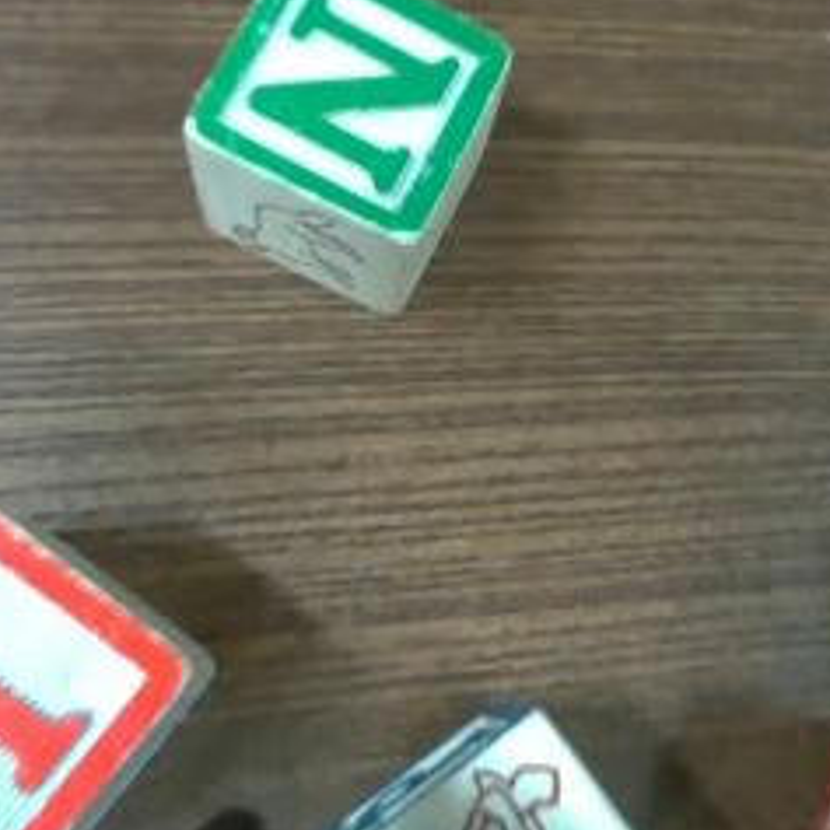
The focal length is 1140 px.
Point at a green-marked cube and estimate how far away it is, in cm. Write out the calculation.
Pixel: (344, 110)
Edge pixels: (223, 64), (464, 185)
Apparent span = √((464 - 223)² + (185 - 64)²) = 270 px
Physical span ≈ 3.1 cm
Depth = focal length · physical span / apparent span = 1140 · 3.1 / 270 = 13.1 cm
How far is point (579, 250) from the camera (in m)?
0.175
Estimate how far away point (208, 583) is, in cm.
15.4
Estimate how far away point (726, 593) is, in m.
0.170
